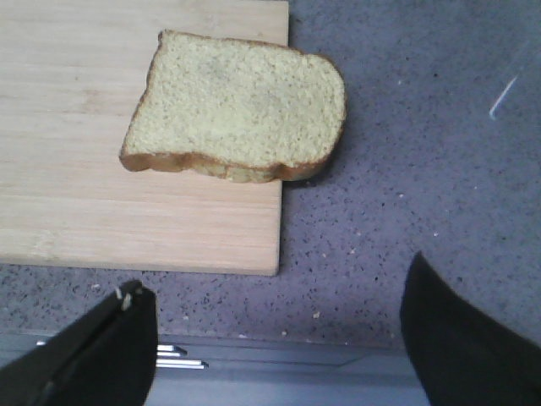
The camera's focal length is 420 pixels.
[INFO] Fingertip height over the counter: 143 mm
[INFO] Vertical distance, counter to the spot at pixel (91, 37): 17 mm
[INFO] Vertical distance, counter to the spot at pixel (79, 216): 17 mm
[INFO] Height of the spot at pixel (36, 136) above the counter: 17 mm
